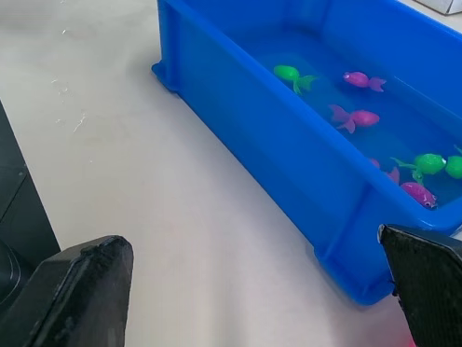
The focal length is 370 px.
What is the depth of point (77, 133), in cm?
29.2
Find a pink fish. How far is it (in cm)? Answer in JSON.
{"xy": [357, 78], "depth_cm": 33.3}
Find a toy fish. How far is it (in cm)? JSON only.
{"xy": [289, 74], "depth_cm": 33.7}
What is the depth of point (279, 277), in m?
0.227
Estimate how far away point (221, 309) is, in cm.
21.1
